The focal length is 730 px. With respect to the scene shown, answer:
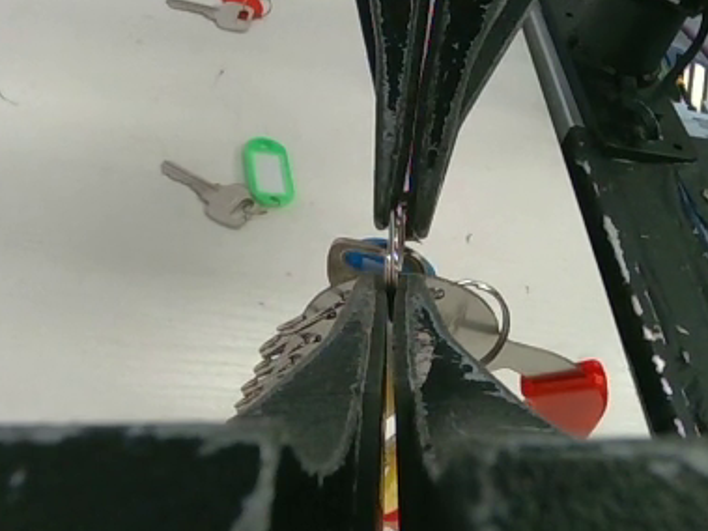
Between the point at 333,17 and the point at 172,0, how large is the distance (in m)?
0.102

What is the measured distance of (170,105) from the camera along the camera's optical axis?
383 mm

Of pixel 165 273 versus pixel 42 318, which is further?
pixel 165 273

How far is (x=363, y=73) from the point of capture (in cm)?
43.9

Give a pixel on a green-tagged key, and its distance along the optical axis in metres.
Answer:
[230,206], 0.347 metres

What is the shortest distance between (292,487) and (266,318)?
276 mm

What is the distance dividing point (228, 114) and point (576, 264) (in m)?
0.199

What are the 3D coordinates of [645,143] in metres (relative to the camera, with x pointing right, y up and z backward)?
(0.182, 0.076, -0.438)

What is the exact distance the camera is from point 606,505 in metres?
0.032

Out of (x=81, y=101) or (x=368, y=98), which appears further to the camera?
(x=368, y=98)

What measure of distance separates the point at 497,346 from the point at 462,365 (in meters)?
0.072

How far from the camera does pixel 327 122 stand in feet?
1.322

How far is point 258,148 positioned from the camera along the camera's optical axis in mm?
373

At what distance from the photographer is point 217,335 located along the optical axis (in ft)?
0.996

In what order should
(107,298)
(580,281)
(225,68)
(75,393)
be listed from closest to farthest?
(75,393), (107,298), (580,281), (225,68)

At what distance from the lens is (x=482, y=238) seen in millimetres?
371

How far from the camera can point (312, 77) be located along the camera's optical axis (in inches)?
16.73

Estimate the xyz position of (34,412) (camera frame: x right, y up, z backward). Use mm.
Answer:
(-112, -51, -269)
